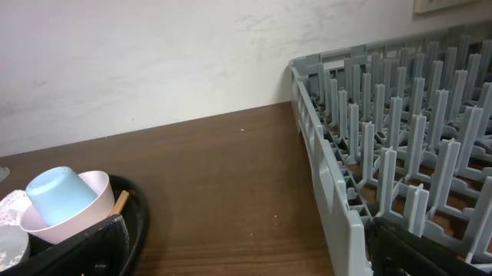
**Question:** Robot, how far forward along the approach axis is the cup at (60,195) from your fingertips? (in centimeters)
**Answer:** 19.1 centimeters along the approach axis.

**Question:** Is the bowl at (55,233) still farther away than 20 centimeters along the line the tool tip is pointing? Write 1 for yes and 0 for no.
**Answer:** 0

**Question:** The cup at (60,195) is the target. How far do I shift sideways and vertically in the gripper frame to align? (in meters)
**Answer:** In the gripper frame, pointing the fingers straight at the cup at (60,195) calls for a shift of 0.244 meters to the left and 0.134 meters down.

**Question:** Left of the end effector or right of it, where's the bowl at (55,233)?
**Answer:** Should be left.

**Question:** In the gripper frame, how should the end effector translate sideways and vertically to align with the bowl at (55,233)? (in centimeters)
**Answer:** Move 24.3 centimeters to the left and 17.3 centimeters down.

